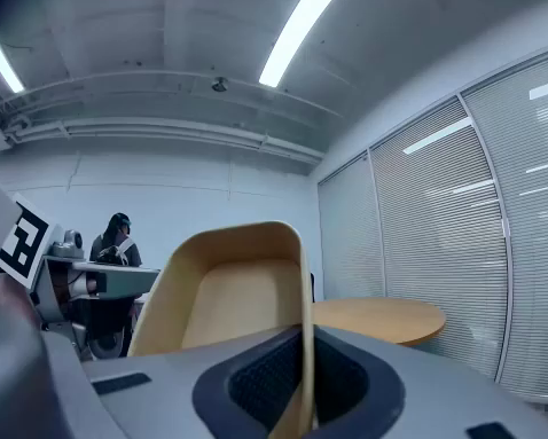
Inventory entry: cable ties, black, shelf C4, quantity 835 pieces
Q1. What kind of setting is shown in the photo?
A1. An indoor workspace or lab

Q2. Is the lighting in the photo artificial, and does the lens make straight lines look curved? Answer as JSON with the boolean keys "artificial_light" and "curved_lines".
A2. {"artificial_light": true, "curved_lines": true}

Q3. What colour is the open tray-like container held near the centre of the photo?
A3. The container is tan or beige.

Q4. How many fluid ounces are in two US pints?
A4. 32 fluid ounces

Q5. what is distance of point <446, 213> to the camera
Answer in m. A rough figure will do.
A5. 1.0

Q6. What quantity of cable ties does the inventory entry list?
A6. 835 pieces

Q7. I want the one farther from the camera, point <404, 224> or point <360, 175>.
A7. point <360, 175>

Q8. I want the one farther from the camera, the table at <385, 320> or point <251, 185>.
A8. point <251, 185>

